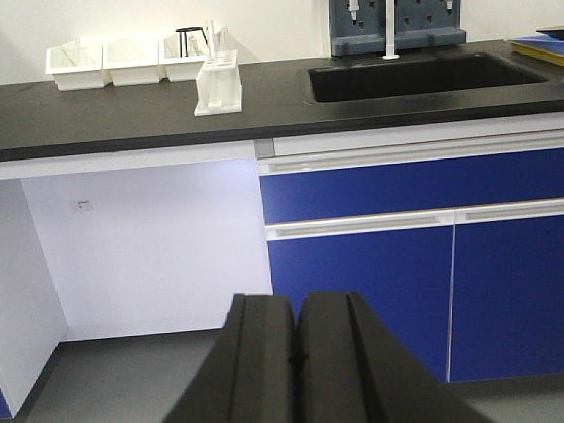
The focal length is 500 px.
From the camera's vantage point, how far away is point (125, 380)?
1430 mm

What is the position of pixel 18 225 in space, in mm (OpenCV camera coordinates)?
(-685, 36, 1335)

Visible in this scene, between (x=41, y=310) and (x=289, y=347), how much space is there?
4.973ft

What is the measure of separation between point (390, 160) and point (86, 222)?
0.881m

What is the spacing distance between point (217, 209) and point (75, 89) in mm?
547

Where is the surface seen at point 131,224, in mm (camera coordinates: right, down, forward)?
(-417, 37, 1411)

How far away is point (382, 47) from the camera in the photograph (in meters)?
1.491

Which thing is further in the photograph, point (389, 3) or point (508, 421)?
point (389, 3)

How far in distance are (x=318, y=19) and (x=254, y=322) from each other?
160.0cm

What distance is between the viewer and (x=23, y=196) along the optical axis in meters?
1.368

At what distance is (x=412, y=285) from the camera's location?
1098mm

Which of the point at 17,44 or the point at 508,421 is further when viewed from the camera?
the point at 17,44

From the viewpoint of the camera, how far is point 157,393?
4.476 feet

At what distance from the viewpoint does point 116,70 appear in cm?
142.4

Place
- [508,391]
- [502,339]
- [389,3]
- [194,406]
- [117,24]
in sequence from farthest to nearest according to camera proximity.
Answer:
[117,24] → [389,3] → [508,391] → [502,339] → [194,406]

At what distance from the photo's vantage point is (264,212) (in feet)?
3.374

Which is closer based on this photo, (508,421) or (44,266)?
(508,421)

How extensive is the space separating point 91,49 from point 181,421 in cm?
153.8

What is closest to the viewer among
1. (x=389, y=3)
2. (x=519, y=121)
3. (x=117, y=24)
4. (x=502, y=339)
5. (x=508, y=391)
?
(x=519, y=121)

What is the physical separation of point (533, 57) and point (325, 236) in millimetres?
761

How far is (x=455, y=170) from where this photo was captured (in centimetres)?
99.0

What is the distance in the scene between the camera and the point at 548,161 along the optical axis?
3.227 feet

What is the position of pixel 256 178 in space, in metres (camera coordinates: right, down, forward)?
(-0.050, -0.067, 1.015)
